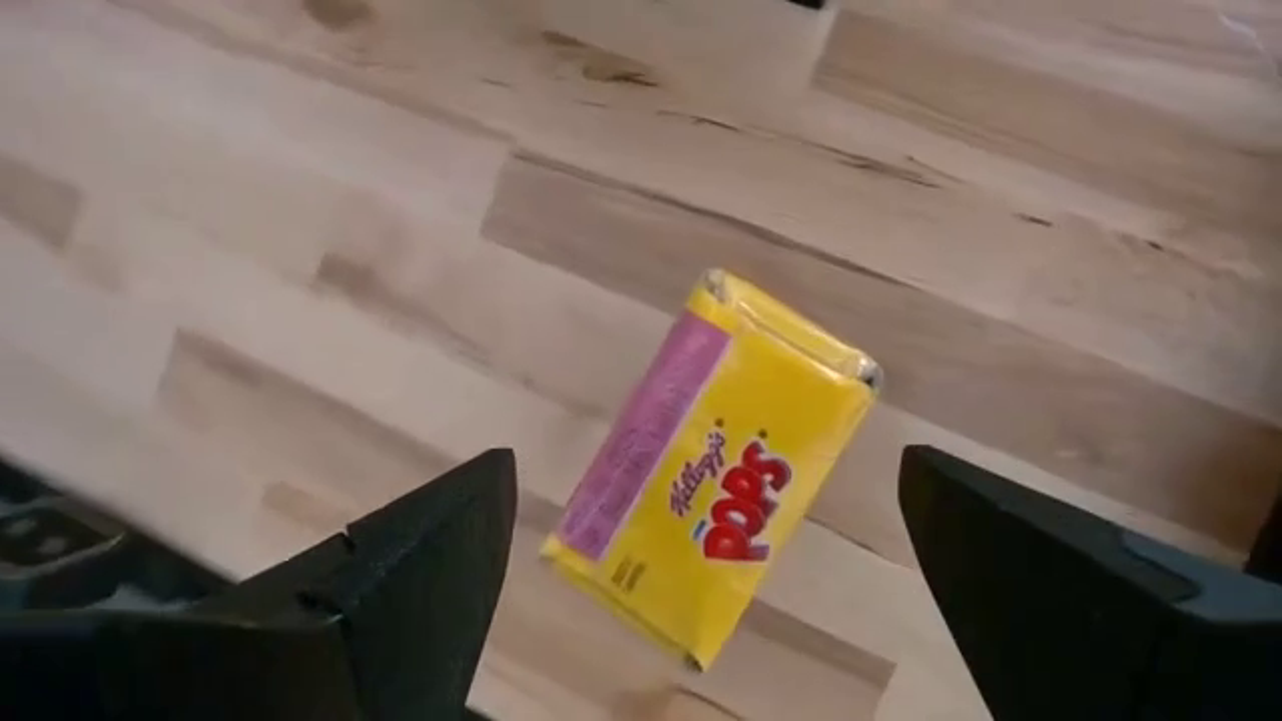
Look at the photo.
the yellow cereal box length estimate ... 2.8 in.
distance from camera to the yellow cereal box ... 5.0 in.
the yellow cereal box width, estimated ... 1.6 in.
